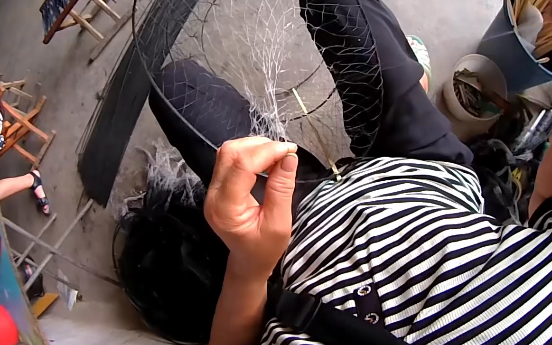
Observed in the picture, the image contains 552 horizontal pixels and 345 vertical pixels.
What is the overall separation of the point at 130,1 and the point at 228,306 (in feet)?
3.922

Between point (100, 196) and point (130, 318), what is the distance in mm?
486

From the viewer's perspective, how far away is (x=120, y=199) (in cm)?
95.9

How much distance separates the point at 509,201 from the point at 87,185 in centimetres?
143.7

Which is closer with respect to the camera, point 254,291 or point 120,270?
point 254,291

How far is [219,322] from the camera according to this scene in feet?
1.036

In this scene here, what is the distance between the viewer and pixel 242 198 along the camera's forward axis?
0.212m

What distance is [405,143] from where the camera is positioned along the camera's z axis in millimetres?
382

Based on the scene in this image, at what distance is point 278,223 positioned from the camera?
0.222 meters

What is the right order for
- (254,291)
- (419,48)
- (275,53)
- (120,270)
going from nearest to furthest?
(275,53), (254,291), (419,48), (120,270)

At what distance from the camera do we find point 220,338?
1.035 feet

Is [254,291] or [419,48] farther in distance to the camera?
[419,48]

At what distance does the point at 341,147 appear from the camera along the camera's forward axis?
20.87 inches

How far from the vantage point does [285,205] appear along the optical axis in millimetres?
224

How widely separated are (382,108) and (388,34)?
0.114 meters

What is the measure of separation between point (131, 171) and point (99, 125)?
251 millimetres

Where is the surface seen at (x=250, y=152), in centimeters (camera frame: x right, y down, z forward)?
(-1.8, -1.4, 21.0)

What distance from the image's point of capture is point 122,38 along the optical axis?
961 millimetres

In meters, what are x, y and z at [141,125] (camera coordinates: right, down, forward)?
(-0.474, -0.157, 0.945)

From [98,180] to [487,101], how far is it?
4.347 feet

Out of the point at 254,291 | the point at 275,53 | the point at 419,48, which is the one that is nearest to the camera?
the point at 275,53

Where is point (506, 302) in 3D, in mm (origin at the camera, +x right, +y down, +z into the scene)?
(167, 101, 149)
